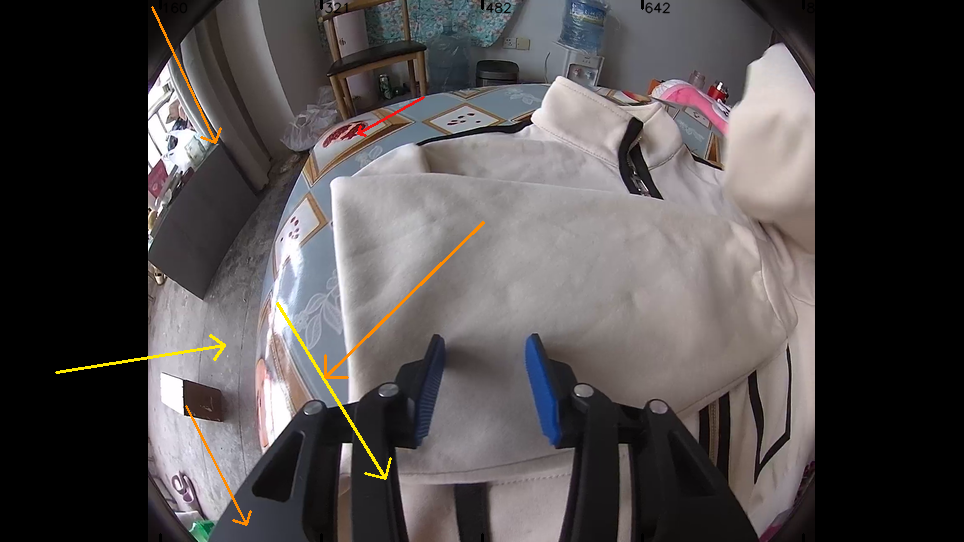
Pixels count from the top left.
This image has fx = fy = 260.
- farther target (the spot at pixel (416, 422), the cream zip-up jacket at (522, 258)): The cream zip-up jacket at (522, 258)
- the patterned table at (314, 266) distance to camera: 6.1 in
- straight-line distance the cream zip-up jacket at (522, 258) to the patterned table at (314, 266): 5.7 in
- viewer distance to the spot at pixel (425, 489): 3.5 in
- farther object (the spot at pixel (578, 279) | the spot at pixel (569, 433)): The spot at pixel (578, 279)
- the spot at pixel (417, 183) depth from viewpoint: 6.3 in
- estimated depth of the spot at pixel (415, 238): 5.8 in
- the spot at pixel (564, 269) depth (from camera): 5.7 in
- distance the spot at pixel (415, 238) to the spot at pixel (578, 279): 3.9 in
